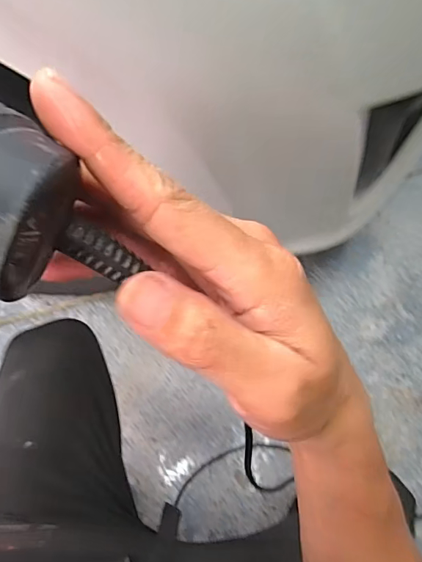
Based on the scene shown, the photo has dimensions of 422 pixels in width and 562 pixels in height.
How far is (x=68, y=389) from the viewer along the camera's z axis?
1.481ft

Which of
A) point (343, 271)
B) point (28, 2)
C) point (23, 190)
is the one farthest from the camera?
point (343, 271)

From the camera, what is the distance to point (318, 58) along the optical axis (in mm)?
373

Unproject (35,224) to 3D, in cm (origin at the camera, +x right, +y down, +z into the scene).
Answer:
(-5.2, -1.5, 13.1)

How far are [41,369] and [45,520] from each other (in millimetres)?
156

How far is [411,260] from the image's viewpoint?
0.943m

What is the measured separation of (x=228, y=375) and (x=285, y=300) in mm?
33

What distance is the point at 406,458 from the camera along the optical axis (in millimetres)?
798

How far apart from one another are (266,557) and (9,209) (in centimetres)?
49.6

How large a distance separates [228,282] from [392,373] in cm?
79.6

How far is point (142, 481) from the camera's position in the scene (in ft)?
2.488

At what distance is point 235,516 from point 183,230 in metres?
0.732

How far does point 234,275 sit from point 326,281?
2.596 ft

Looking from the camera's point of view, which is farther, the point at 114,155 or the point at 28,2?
the point at 28,2

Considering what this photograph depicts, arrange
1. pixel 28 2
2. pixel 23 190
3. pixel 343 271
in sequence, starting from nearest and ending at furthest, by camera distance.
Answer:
pixel 23 190 → pixel 28 2 → pixel 343 271

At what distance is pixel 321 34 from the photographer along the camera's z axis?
35.6 cm

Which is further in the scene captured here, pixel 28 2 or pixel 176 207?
pixel 28 2

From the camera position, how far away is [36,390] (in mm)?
446

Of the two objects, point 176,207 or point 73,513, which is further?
point 73,513

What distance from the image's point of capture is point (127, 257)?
17.1 centimetres

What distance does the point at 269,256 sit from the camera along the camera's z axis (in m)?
0.162

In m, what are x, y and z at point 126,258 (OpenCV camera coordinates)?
(-0.033, -0.007, 0.170)

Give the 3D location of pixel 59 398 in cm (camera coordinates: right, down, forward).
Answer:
(-16.1, 12.6, 44.7)
